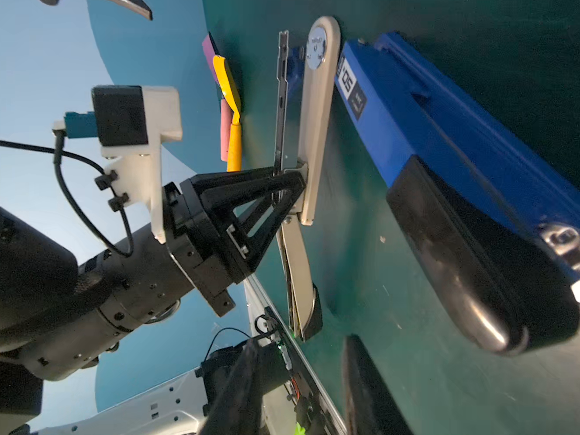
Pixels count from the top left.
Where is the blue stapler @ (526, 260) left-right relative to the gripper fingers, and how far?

right 69 millimetres

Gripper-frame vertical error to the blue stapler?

up 30 millimetres

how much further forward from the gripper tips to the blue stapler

6 millimetres

